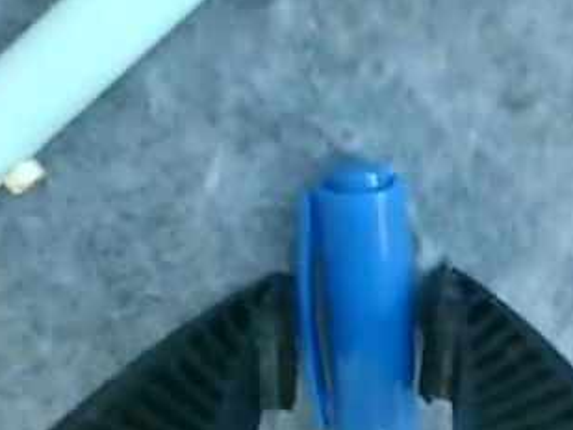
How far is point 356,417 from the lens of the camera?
0.368ft

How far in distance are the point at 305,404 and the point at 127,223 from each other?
0.038m

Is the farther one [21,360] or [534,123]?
[21,360]

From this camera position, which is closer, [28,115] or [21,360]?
[28,115]

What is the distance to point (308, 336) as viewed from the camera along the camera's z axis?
11.4cm

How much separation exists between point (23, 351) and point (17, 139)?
36mm

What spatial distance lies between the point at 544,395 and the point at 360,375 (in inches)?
0.96

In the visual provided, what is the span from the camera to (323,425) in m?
0.117

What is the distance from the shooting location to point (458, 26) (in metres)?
0.108

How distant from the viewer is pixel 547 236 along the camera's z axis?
0.378 ft

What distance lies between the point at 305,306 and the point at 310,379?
1.0 cm

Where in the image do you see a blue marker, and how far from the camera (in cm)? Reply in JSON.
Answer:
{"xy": [355, 252], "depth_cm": 10.5}

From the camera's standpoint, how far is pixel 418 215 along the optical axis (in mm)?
117

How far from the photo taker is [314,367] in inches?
4.53

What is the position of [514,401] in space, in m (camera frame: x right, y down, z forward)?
(0.026, 0.021, 0.096)

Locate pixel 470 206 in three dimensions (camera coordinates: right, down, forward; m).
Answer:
(0.026, -0.001, 0.115)

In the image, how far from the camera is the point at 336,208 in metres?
0.105
